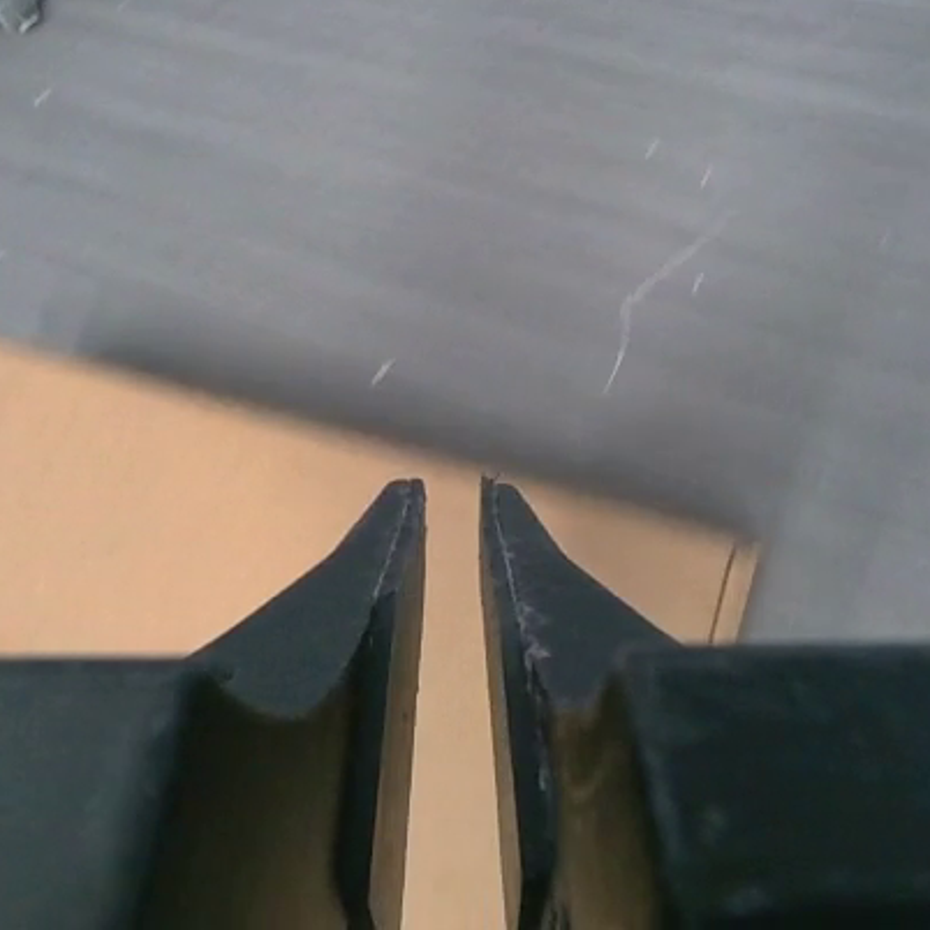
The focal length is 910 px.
- what sideways move puts the gripper in line with the cardboard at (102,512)?
- 10.5 centimeters to the left.
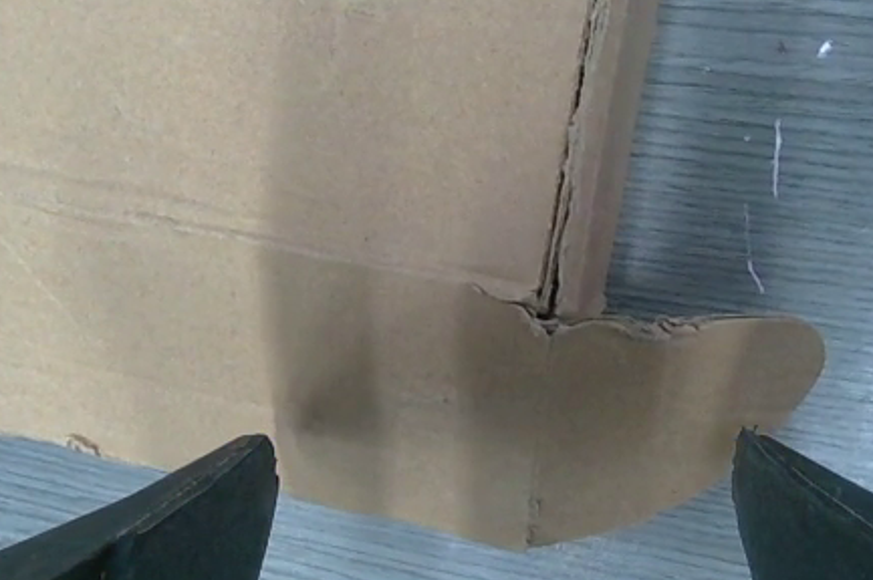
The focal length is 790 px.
- what sideways move puts the gripper in line with the cardboard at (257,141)?
- 4.1 centimeters to the left.
